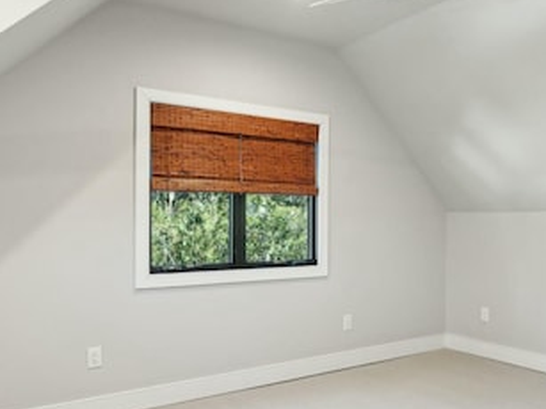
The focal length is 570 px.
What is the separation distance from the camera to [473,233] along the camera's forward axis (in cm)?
493

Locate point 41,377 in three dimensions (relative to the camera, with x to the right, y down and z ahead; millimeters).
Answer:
(-1293, 990, 3397)

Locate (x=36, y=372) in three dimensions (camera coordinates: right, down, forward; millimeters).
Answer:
(-1317, 955, 3386)

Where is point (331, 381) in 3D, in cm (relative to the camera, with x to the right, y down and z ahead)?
(44, 130, 414)

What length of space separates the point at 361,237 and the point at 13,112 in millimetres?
2621

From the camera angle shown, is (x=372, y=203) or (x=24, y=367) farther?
(x=372, y=203)

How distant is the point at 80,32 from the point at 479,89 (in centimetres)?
261

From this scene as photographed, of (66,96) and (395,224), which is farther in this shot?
(395,224)

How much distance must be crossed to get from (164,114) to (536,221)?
295 centimetres

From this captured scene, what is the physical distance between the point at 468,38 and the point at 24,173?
2.82 metres

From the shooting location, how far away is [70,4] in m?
2.95

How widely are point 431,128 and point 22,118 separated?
2.91 metres

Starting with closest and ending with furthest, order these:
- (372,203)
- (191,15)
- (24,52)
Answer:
(24,52) → (191,15) → (372,203)

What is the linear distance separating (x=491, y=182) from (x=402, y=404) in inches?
78.2

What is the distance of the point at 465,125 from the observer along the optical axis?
4.27 metres

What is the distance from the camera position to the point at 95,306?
141 inches

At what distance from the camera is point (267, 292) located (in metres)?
4.20

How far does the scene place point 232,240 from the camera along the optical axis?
165 inches

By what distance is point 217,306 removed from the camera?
13.1 feet

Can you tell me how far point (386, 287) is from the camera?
4775 millimetres

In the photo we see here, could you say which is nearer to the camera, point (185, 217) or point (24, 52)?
point (24, 52)

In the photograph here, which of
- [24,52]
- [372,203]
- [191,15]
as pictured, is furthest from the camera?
[372,203]

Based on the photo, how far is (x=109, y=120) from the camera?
3678 mm
